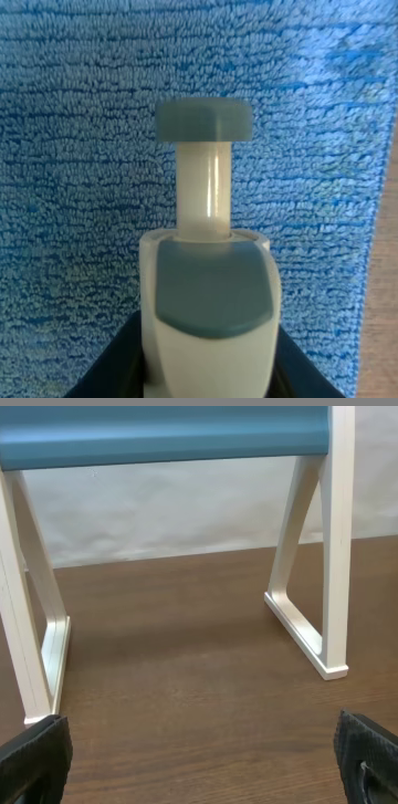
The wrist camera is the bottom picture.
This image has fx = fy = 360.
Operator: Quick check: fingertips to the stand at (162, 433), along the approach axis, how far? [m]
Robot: 0.239
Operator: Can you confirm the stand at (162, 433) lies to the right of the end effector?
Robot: No.
